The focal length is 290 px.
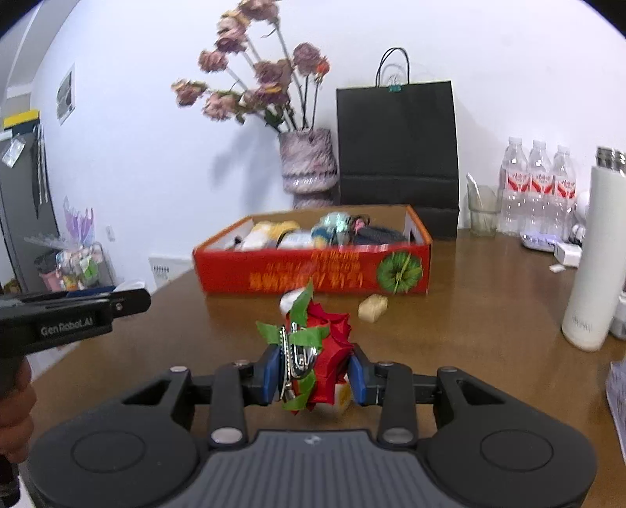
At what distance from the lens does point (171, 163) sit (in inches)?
36.52

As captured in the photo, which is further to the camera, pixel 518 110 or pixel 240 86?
pixel 240 86

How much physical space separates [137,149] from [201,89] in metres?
0.647

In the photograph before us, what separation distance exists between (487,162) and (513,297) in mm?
380

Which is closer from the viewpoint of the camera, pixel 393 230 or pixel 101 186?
pixel 393 230

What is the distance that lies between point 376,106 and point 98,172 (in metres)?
1.481

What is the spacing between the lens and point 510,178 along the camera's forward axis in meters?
0.483

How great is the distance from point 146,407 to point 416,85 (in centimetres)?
62.1

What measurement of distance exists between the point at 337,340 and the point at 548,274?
0.450 m

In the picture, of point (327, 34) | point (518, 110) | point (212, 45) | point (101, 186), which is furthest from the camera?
point (101, 186)

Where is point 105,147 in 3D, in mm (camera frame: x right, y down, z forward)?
(-1050, -679, 1068)

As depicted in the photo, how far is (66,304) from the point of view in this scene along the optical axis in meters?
0.113

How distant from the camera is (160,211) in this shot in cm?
106.1

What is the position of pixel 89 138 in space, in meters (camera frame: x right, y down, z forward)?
(-1.242, -0.796, 1.106)

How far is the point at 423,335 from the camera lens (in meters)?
0.287

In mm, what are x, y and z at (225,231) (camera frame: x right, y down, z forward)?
(-155, -89, 493)

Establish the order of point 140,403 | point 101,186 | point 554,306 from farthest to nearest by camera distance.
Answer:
point 101,186
point 554,306
point 140,403

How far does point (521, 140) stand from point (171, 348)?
0.735 meters

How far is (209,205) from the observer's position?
3.072 ft

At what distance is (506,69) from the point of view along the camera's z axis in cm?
40.3

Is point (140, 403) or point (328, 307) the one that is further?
point (328, 307)

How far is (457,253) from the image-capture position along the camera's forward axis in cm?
48.0

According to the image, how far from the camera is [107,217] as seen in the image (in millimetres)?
1286
